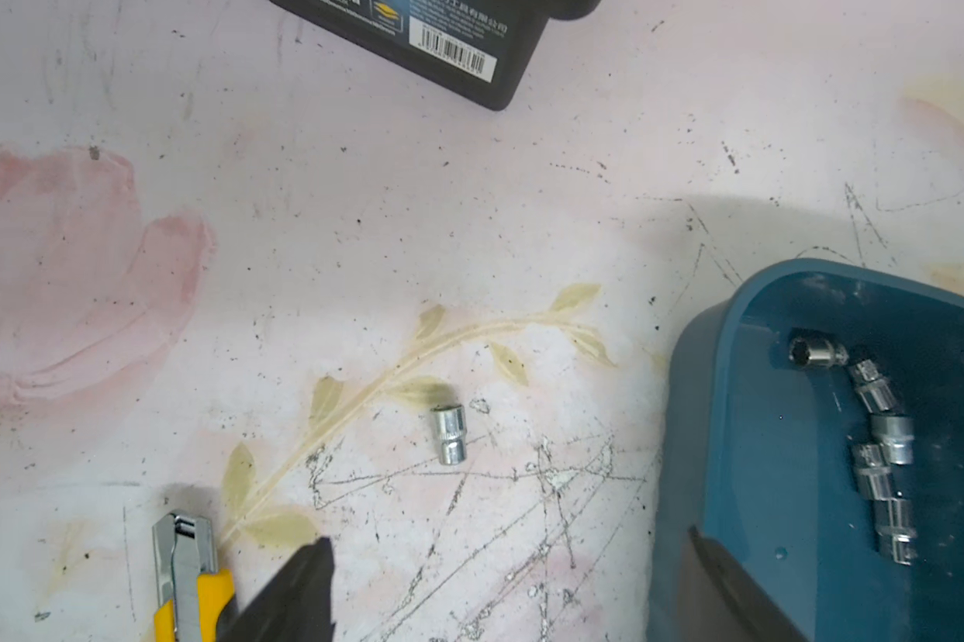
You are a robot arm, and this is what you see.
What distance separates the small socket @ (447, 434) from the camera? 9.1 in
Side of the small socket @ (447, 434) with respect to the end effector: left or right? left
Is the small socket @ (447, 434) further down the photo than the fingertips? no
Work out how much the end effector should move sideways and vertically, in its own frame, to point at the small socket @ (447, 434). left: 1.1 in and down: 2.9 in
